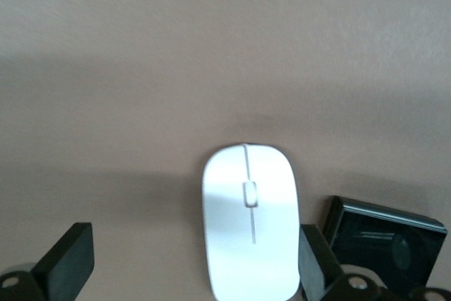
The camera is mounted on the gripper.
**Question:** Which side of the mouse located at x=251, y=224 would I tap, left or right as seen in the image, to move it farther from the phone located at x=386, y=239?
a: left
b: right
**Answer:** b

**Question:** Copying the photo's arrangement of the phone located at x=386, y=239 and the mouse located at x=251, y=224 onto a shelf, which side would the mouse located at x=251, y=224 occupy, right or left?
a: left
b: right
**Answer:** a

